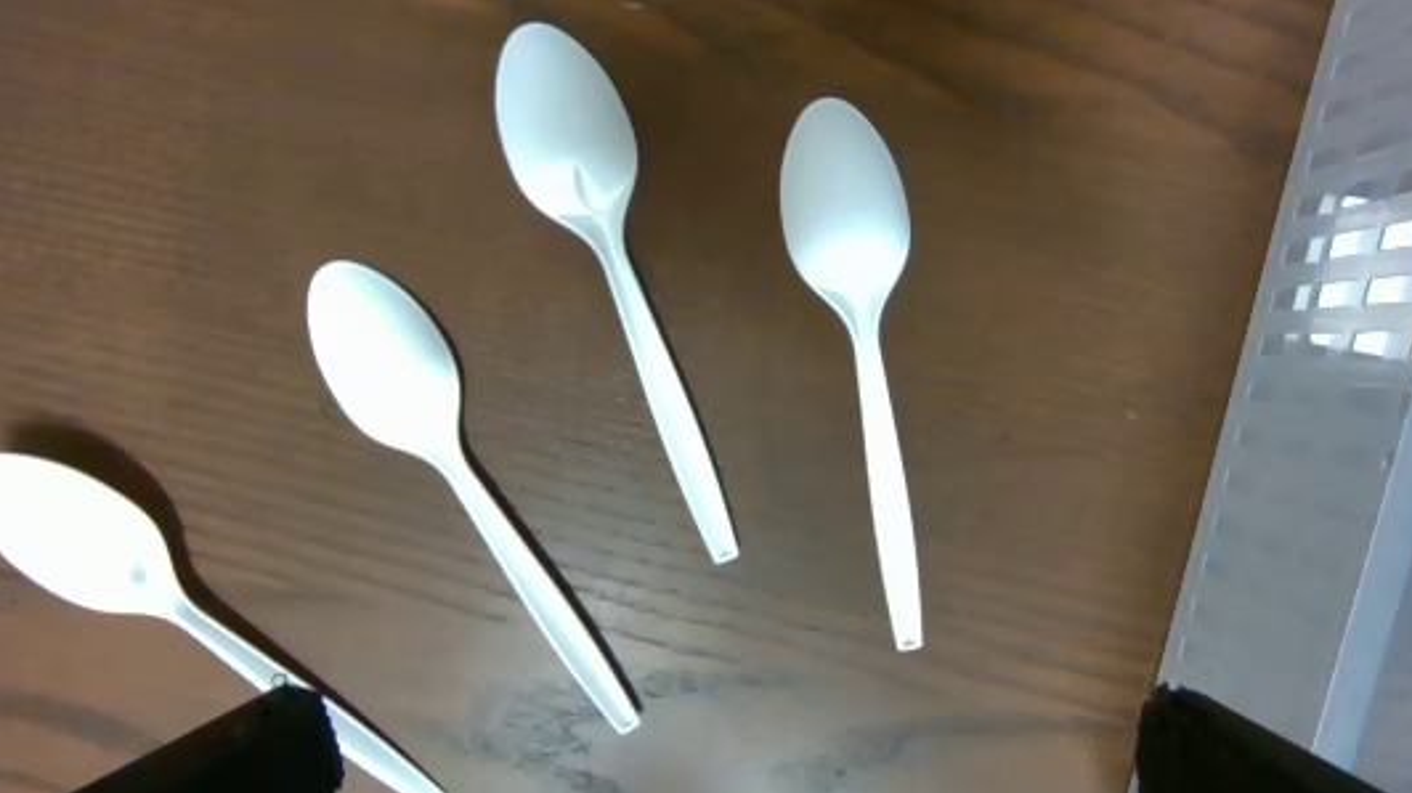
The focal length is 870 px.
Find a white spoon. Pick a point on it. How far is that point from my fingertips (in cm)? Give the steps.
Where the fingertips would meet: at (716, 736), depth ≈ 9.5 cm
White spoon: at (840, 181), depth ≈ 25.2 cm
Ahead = object depth − fingertip depth = 25.2 − 9.5 = 15.7 cm
Right of the fingertips ≈ 3.5 cm
Down from the fingertips ≈ -10.7 cm
Distance = √(ahead² + right² + down²) = √(15.7² + 3.5² + (-10.7)²) = 19.3 cm
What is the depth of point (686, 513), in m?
0.27
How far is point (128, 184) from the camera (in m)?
0.25
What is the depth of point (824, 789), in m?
0.28
